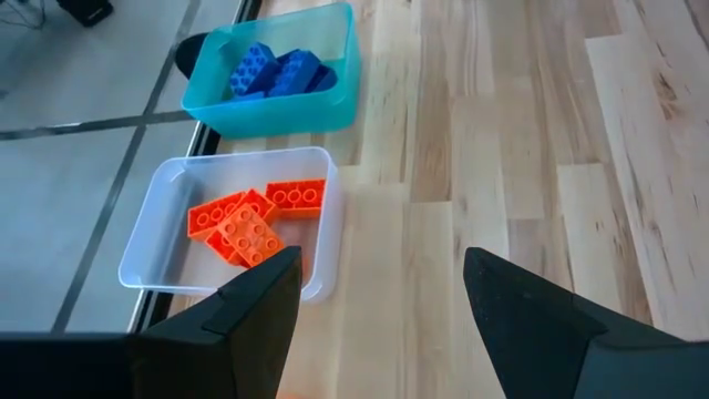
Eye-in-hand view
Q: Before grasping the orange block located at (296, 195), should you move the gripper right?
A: No
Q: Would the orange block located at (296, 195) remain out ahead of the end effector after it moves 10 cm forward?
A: Yes
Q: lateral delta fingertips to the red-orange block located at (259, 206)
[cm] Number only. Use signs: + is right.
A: -9.8
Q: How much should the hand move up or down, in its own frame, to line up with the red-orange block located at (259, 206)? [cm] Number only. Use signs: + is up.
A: -5.7
